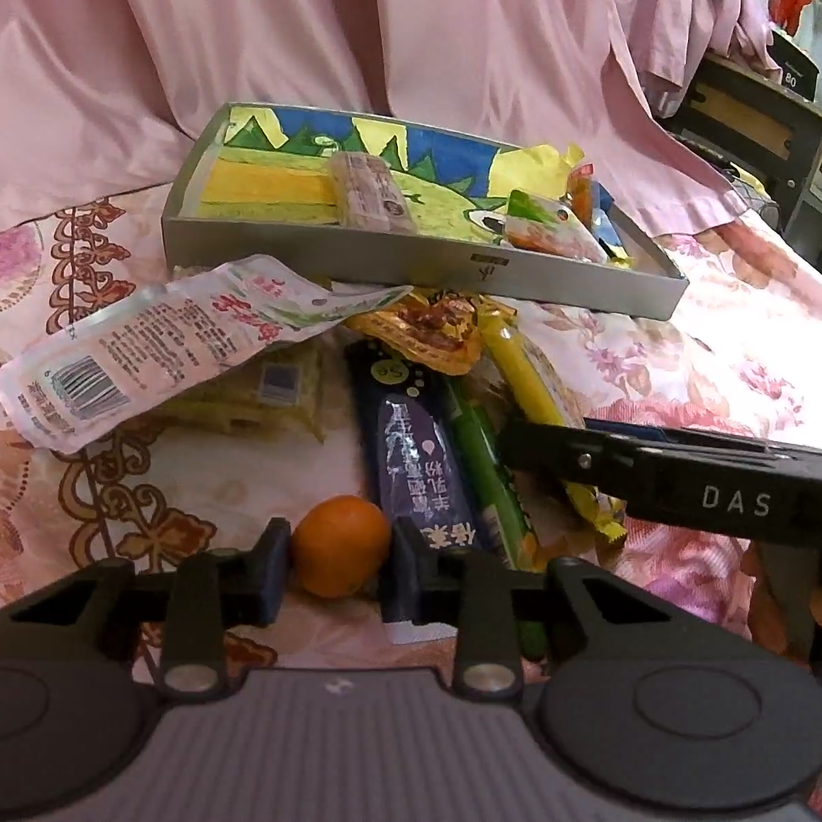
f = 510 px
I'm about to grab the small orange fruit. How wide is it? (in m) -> approximately 0.032 m
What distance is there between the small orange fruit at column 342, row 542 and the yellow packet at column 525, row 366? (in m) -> approximately 0.107 m
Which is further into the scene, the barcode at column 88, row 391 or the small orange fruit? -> the barcode
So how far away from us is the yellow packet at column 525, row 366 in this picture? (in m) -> approximately 0.193 m
